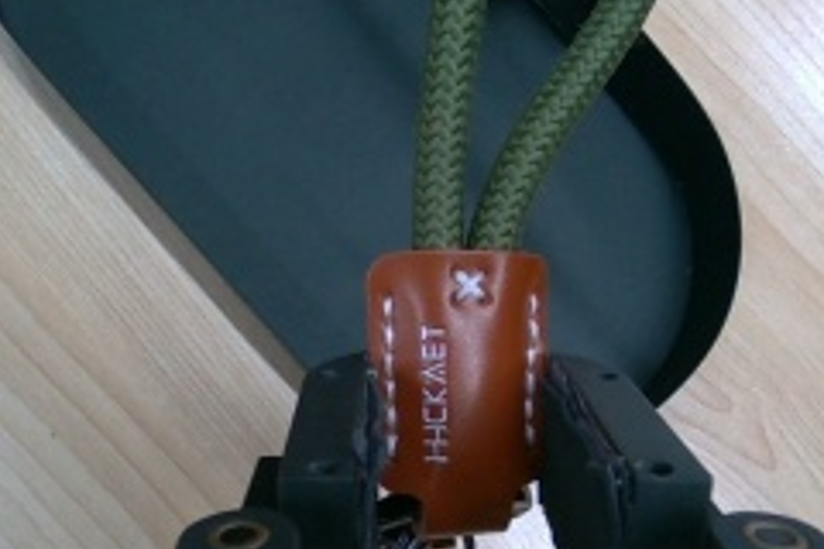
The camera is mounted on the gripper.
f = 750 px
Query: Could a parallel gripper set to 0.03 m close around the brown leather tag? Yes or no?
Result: yes
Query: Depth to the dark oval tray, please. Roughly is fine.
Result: It's 0.26 m away.
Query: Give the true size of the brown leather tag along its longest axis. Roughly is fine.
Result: 0.04 m.
